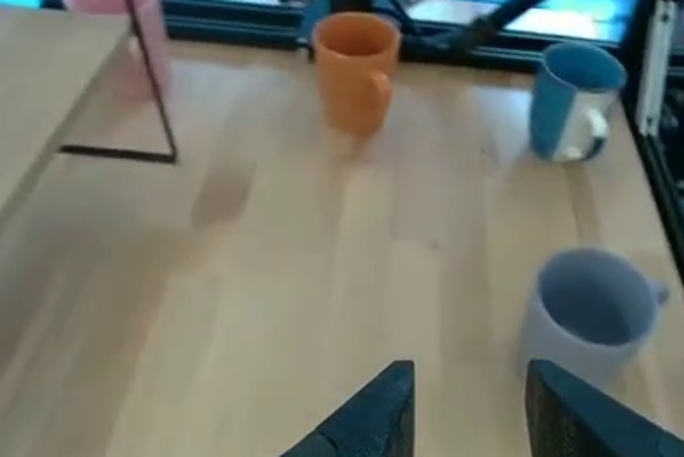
Q: Which way, right or left, would the amber orange mug at [355, 38] travel in the picture if someone kicked it straight away from the white mug at [593, 306]?
A: left
Q: If a cover slid in from the right edge of the image, would the white mug at [593, 306] be hidden after or before the amber orange mug at [355, 38]?
A: before
